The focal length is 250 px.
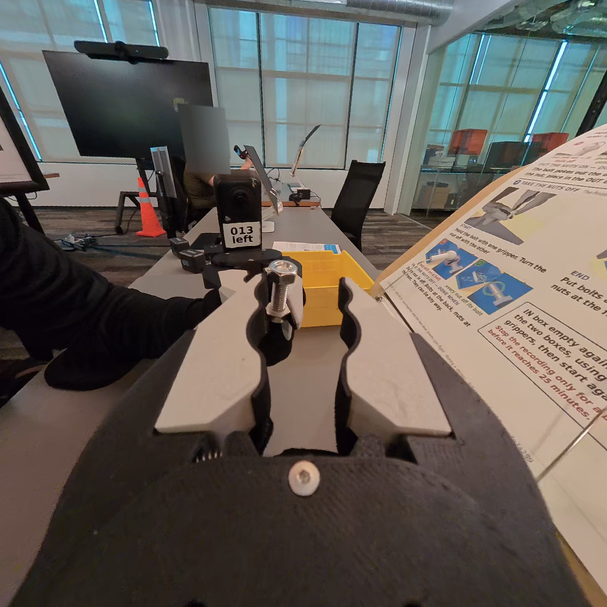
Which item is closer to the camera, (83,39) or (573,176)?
(573,176)

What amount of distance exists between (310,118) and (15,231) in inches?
207.32

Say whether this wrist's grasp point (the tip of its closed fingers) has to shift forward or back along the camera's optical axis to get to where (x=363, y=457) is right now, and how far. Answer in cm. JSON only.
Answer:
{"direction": "back", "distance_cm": 9.7}

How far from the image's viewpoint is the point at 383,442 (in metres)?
0.064

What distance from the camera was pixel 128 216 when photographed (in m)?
4.296

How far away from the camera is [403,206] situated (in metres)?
4.967

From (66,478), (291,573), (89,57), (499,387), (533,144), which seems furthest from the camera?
(533,144)

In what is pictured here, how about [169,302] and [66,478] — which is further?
[169,302]

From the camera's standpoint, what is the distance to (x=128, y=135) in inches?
120.65

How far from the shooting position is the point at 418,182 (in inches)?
187.91

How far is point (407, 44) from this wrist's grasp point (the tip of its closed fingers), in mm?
5866

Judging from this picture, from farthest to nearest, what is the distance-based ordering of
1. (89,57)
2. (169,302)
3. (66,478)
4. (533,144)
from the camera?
(533,144), (89,57), (169,302), (66,478)

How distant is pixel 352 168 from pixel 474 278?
5.949ft

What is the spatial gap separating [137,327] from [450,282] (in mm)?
422

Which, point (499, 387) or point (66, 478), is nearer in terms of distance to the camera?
point (499, 387)

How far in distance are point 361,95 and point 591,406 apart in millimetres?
5662

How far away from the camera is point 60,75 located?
9.072 ft

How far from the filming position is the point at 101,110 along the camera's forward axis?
2.935 metres

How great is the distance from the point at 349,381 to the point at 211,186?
8.092ft

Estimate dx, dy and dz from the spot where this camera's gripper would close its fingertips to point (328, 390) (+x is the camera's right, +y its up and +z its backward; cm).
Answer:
(4.0, -15.3, -25.0)

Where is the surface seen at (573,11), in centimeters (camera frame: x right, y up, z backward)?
(348.6, 376.7, -328.6)

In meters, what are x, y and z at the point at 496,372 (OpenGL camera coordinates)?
(0.133, -0.048, -0.175)

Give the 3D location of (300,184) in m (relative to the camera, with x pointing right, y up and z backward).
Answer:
(-0.030, 1.203, -2.573)

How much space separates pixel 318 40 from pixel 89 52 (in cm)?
317.9

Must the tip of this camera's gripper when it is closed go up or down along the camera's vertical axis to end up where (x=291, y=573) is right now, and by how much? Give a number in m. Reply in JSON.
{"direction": "down", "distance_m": 0.056}

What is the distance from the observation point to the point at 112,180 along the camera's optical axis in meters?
4.488

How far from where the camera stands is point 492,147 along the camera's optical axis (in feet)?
14.180
